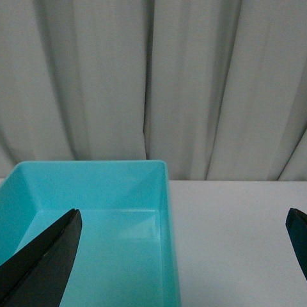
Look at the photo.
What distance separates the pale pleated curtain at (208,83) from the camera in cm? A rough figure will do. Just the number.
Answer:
42
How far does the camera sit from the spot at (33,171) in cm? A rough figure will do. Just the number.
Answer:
42
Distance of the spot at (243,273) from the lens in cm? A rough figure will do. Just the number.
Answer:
35
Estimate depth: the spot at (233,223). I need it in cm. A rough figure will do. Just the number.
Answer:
43
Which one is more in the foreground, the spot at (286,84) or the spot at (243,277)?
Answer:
spot at (243,277)
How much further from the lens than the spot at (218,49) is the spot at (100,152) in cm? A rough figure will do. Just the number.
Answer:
10
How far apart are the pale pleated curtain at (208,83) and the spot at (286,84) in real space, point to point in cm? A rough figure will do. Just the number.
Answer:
13
